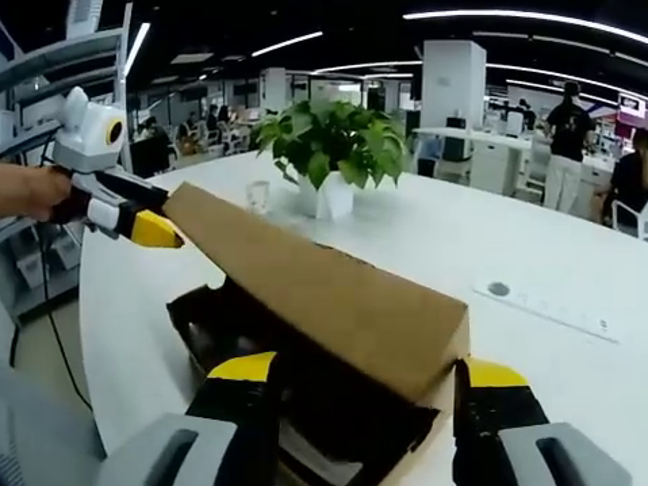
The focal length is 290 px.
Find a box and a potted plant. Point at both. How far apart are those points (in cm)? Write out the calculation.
Box: pixel (371, 341), depth ≈ 10.2 cm
Potted plant: pixel (341, 145), depth ≈ 61.6 cm
Offset across the image ≈ 22.5 cm
Depth offset = 61.6 - 10.2 = 51.4 cm
Straight-line distance = √(offset across the image² + depth offset²) = √(22.5² + 51.4²) = 56.1 cm
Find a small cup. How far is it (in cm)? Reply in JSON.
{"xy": [256, 190], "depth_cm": 72.2}
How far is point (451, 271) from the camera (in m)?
0.511
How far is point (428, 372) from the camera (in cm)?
9.2
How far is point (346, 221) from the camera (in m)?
0.715
